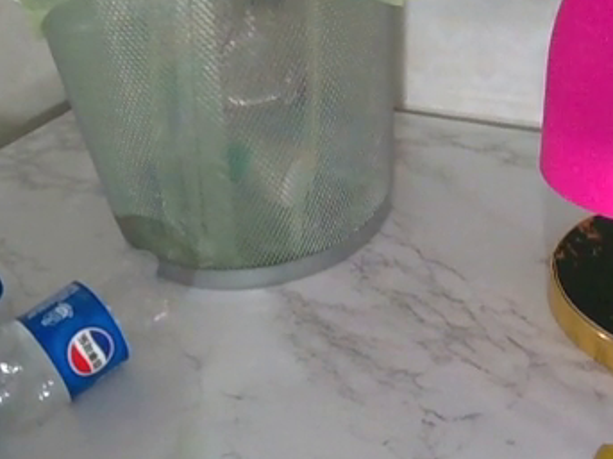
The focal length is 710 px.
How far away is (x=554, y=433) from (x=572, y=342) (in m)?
0.07

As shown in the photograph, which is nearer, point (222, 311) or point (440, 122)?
point (222, 311)

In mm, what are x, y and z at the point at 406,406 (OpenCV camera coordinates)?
(51, 92, 376)

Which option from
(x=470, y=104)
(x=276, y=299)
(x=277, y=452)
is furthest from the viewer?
(x=470, y=104)

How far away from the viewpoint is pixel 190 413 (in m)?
0.39

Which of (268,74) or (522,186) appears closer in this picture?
(268,74)

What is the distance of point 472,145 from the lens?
23.63 inches

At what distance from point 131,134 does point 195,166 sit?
0.04 metres

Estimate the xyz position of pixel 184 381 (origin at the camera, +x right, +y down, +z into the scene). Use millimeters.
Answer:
(-71, 88, 406)

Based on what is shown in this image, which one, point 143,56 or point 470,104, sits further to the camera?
point 470,104

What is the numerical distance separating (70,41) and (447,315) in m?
0.27

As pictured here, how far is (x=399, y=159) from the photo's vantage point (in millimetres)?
595

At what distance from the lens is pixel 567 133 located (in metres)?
0.26

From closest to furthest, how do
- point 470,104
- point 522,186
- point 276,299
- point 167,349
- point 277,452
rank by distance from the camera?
point 277,452, point 167,349, point 276,299, point 522,186, point 470,104

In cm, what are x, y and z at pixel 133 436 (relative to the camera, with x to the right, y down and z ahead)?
(-9.4, 11.2, 37.5)

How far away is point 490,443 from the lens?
1.151 feet

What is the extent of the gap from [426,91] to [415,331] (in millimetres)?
301

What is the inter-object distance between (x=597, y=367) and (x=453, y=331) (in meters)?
0.08

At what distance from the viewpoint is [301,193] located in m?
0.44

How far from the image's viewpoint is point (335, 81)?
0.41 meters

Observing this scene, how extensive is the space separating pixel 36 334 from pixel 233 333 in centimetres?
12.1

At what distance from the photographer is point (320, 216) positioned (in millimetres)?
458

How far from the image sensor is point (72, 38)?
388 mm
